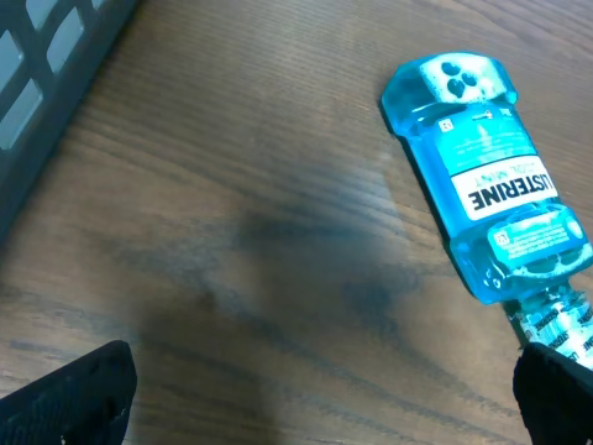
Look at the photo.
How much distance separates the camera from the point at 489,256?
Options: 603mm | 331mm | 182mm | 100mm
182mm
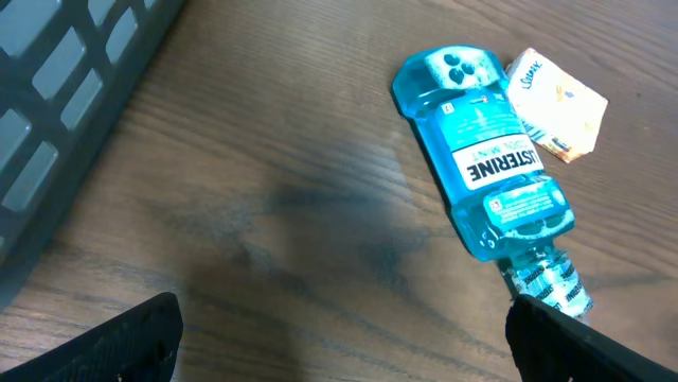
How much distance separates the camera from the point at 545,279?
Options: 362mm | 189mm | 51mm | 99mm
189mm
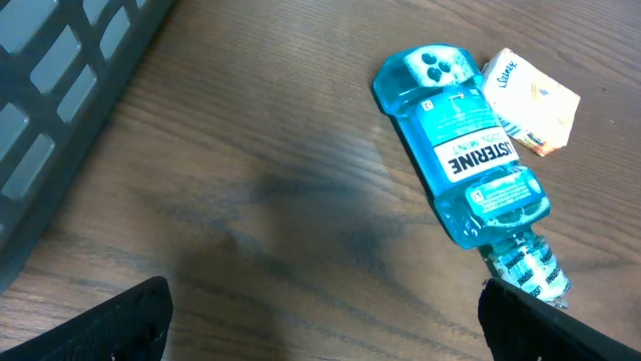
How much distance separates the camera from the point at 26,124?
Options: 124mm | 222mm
124mm
